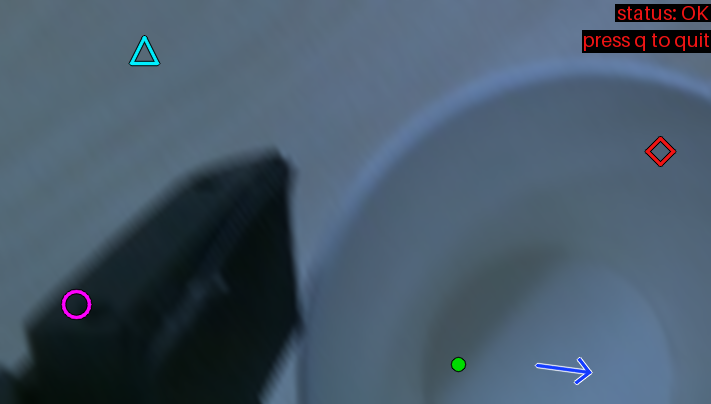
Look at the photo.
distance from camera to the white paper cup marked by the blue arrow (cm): 17
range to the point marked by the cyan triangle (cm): 21
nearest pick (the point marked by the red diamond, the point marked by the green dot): point marked by the red diamond
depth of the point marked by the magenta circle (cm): 7
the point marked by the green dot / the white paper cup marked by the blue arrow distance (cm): 3
